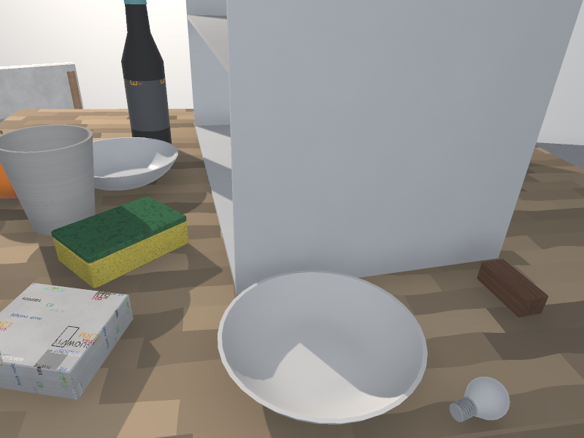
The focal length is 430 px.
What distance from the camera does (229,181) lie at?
23.06 inches

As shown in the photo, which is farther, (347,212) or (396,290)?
(396,290)

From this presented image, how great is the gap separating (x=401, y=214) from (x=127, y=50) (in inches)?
18.24

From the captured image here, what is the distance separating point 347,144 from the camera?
0.340 meters

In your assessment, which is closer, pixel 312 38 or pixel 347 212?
pixel 312 38

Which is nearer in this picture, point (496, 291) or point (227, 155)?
point (496, 291)

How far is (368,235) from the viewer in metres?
0.390

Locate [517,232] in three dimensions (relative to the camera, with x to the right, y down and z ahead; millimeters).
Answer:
(267, 16, 503)

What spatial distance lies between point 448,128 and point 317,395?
0.237 m

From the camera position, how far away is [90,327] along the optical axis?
11.93 inches

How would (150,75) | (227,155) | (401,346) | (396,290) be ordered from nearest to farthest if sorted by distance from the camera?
(401,346) → (396,290) → (150,75) → (227,155)

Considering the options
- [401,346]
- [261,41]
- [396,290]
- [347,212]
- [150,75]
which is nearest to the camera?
[261,41]

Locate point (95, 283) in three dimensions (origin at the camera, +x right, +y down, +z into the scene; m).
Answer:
(-0.174, 0.057, 0.378)

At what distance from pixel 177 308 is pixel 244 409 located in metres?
0.118

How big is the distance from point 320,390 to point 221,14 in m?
0.652

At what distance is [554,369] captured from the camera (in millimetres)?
321

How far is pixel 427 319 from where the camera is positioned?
0.364 metres

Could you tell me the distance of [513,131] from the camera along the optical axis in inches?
14.86

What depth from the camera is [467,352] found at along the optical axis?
332 millimetres

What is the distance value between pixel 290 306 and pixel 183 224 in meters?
0.153

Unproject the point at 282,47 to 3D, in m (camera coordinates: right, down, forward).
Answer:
(-0.007, -0.117, 0.291)

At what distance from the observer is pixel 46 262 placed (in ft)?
1.358

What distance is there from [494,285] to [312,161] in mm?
209
